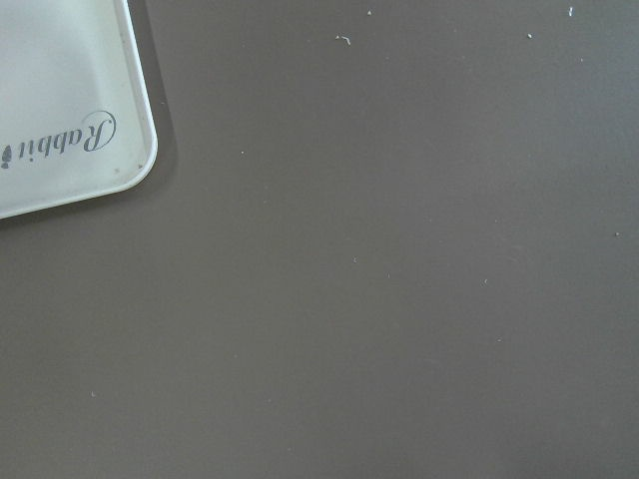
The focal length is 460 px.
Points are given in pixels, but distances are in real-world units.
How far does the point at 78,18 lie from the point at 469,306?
13.83 inches

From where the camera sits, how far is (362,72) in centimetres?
33.8

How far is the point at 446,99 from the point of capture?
337 mm

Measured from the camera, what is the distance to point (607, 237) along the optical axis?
1.097ft

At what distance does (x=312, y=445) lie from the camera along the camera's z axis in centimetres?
33.2

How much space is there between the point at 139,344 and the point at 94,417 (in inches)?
2.42

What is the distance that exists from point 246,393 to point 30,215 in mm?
203

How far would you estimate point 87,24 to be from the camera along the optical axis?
1.097 feet

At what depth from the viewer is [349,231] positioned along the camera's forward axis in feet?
1.100

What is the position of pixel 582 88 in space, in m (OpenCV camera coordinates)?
(0.191, -0.112, 0.337)

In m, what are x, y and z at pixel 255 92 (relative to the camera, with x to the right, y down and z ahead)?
(-0.047, -0.109, 0.338)

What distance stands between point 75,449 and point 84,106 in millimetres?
247

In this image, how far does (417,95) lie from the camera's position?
337 mm

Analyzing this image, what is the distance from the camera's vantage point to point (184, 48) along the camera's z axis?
0.339 m

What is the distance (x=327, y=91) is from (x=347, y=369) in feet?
0.662

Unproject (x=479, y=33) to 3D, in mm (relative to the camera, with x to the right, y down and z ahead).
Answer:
(116, -153, 338)

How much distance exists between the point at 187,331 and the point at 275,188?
0.121 meters

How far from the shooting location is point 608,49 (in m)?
0.338
